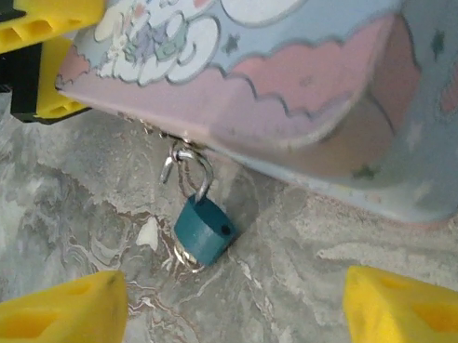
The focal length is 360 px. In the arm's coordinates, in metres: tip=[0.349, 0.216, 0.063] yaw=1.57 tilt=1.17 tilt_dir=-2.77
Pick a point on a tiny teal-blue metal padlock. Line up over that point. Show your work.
Tiny teal-blue metal padlock: at (204, 230)
Going straight down, the gripper lands at: (328, 309)
Offset right in the picture ≈ -0.040 m
Offset up in the picture ≈ 0.034 m
Picture right, in the arm's axes = (cos(yaw), sin(yaw)) = (cos(1.57), sin(1.57)) = (0.001, 1.000)
Picture up, in the arm's axes = (-sin(yaw), cos(yaw)) = (-1.000, 0.001)
Move = offset right × picture right + offset up × picture up = -0.040 × (0.001, 1.000) + 0.034 × (-1.000, 0.001) = (-0.034, -0.040) m
Target = tip + move = (0.349, 0.216) + (-0.034, -0.040) = (0.315, 0.176) m
Length of the move = √((-0.034)² + (-0.040)²) = 0.052 m
Lined up to begin with (within 0.02 m)? 0.052 ≥ 0.02, so no
